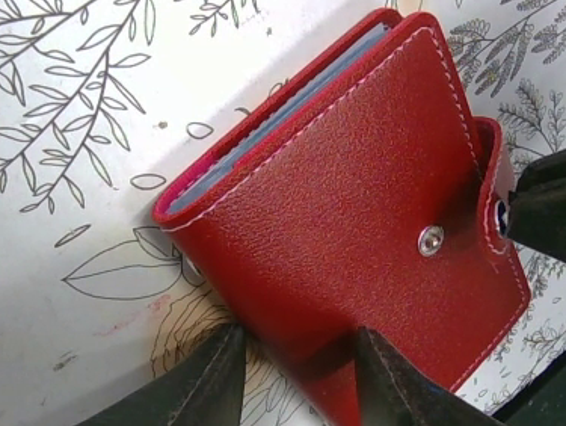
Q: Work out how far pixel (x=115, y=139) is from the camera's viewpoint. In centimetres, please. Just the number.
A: 12.0
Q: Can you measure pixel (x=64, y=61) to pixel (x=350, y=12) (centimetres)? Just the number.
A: 6.7
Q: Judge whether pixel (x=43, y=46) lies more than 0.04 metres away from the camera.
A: Yes.
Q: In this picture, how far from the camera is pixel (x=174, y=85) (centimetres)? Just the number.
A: 12.4
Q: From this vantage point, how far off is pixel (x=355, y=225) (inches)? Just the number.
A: 5.5
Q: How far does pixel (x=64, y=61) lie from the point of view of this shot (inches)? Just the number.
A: 4.4
